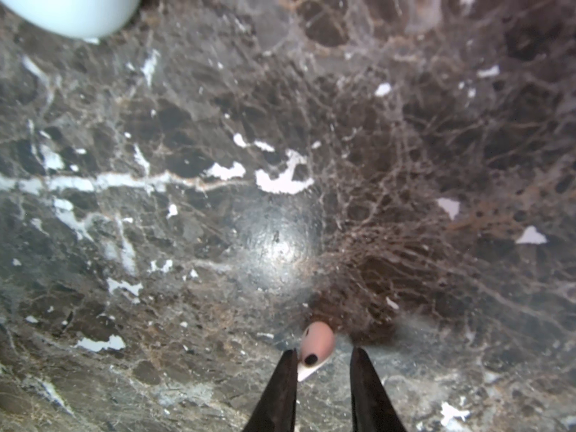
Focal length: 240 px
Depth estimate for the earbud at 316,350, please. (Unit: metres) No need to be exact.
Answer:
0.09 m.
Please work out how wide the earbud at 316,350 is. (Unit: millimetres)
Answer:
12 mm.
